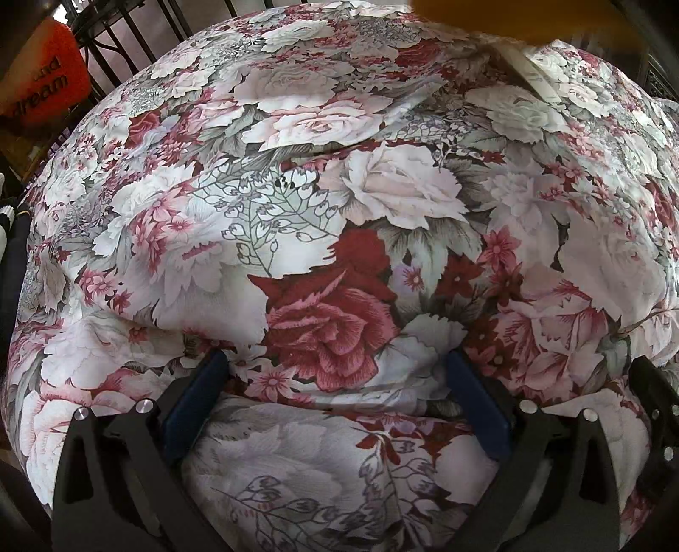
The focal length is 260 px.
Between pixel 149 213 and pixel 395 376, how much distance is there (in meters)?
0.157

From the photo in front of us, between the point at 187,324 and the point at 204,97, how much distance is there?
25.1cm

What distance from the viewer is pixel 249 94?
0.196 metres

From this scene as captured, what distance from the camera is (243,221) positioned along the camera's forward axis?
125mm

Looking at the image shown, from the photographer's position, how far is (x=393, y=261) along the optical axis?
11.5cm

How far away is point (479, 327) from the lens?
10.3 centimetres

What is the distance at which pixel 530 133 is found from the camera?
138 mm

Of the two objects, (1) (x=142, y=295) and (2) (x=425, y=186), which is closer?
(1) (x=142, y=295)

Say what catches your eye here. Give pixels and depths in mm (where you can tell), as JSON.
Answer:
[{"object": "orange cushion", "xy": [42, 89]}, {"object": "dark metal bedframe", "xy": [127, 58]}, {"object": "floral bedsheet", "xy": [263, 237], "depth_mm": 125}, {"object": "tag", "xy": [530, 72]}]

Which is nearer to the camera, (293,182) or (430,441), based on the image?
(430,441)

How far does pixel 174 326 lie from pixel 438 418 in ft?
0.382

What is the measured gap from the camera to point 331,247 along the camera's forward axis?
0.400 ft

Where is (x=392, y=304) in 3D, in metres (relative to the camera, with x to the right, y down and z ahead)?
(0.024, 0.011, 0.108)

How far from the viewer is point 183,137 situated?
18.4 cm

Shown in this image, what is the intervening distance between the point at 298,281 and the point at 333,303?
19mm

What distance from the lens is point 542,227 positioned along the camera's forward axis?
104mm

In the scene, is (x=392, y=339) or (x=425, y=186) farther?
(x=425, y=186)

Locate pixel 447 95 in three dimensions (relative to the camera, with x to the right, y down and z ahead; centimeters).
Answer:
(9.5, -15.5, 16.7)
